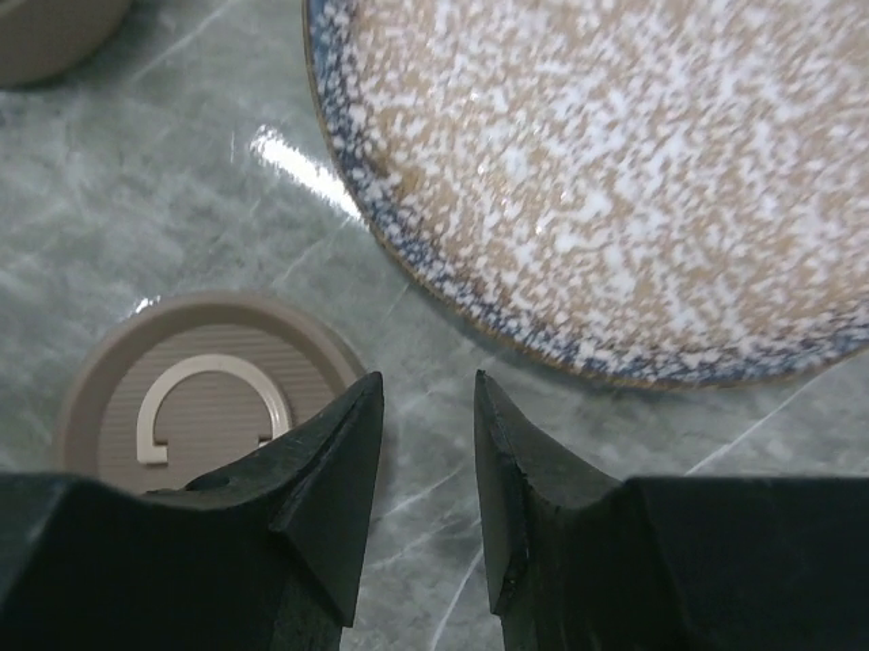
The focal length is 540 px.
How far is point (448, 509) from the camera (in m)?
0.20
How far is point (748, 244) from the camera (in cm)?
19.6
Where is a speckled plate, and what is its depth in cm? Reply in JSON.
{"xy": [626, 182], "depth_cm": 19.9}
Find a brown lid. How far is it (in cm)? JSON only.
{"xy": [207, 376], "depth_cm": 19.0}
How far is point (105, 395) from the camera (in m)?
0.19
